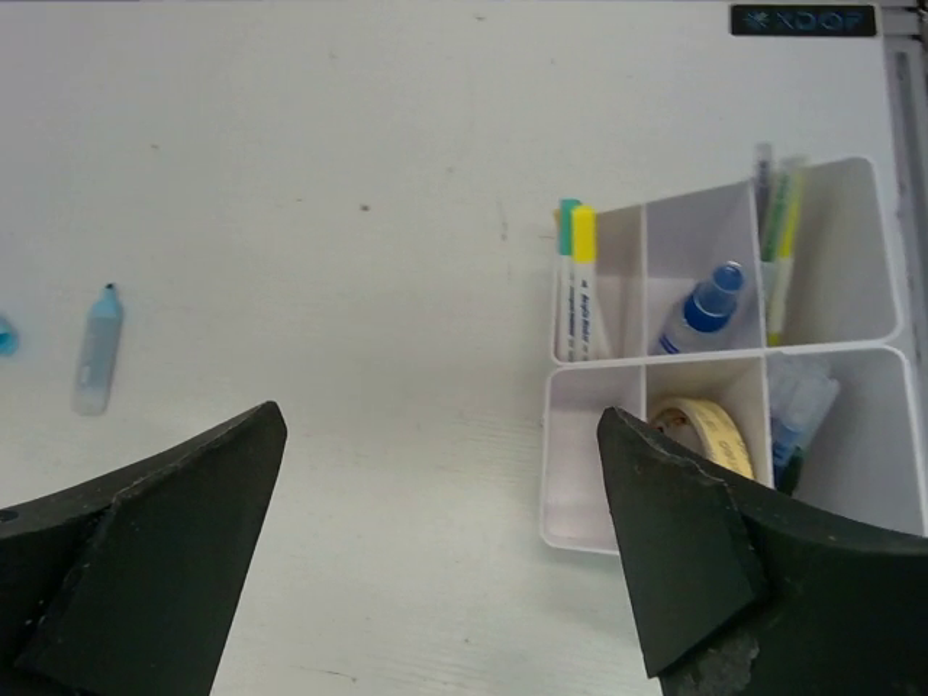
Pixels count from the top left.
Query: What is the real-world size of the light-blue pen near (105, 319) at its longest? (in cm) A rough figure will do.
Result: 10 centimeters
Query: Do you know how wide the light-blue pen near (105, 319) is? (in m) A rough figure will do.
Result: 0.03 meters
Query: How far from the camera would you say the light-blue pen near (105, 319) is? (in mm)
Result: 430 millimeters
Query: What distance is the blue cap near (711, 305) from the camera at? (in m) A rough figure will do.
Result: 0.27 meters
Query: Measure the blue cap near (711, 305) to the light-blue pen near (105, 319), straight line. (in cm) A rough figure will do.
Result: 42 centimeters
